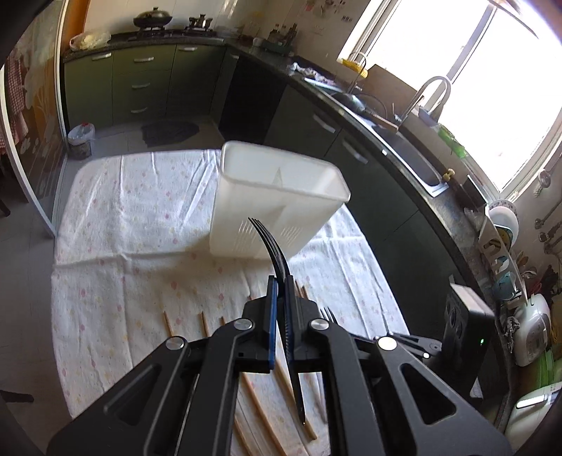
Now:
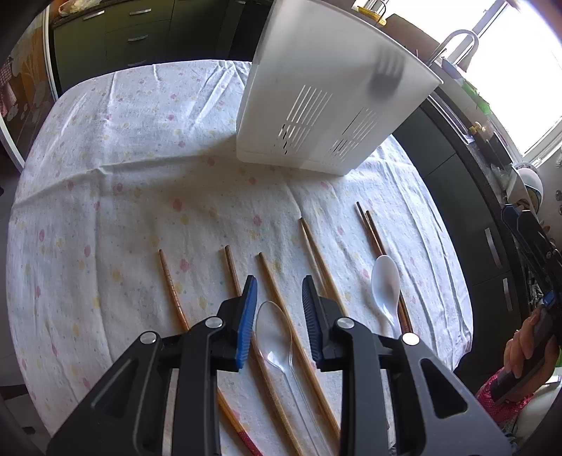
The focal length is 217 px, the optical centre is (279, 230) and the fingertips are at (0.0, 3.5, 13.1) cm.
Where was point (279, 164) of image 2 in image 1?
[239, 256]
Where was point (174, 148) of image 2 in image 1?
[170, 244]
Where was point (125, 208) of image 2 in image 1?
[141, 284]
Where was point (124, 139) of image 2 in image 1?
[135, 231]
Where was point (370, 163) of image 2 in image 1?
[314, 245]
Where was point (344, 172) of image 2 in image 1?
[287, 258]
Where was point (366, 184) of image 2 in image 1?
[307, 264]
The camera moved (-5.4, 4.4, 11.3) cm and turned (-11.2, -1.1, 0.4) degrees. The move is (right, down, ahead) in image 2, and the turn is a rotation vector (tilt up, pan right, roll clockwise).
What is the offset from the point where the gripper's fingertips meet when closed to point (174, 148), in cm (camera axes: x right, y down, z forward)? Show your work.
Match in image 1: (170, 244)
Lens distortion: too large to triangulate
Depth by eye ≈ 18.1 cm
Right of the camera ≈ -10.1 cm
Down from the camera ≈ -7.9 cm
From the fingertips = (right, down, depth) − fingertips = (-10.1, -7.9, 18.1) − (0.0, 3.5, 13.1) = (-10.1, -11.4, 5.0) cm
Between the fingers? no
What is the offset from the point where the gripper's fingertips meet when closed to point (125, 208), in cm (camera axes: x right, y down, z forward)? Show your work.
Match in image 1: (141, 284)
Lens distortion: too large to triangulate
Depth by eye ≈ 14.3 cm
Right of the camera ≈ -12.5 cm
Down from the camera ≈ -1.8 cm
From the fingertips = (right, down, depth) − fingertips = (-12.5, -1.8, 14.3) − (0.0, 3.5, 13.1) = (-12.5, -5.3, 1.2) cm
Between the fingers? no
